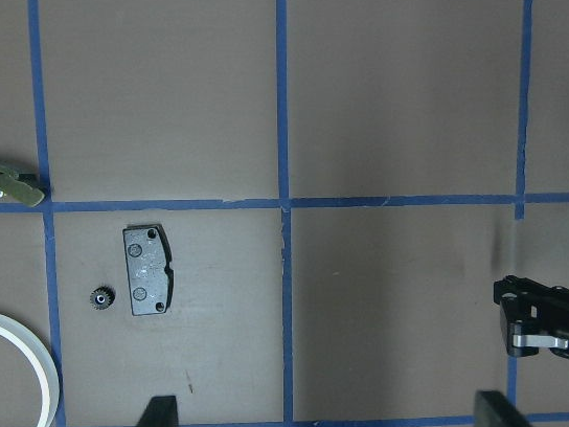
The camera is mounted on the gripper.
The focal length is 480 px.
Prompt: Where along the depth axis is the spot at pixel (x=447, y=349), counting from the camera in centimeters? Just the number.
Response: 51.1

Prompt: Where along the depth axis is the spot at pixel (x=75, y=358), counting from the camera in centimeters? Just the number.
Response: 50.3

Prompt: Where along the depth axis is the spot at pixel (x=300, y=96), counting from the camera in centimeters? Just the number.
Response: 48.7

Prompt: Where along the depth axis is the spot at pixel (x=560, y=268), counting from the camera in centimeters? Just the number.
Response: 50.7

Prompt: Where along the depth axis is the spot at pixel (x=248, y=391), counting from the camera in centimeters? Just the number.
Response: 51.0

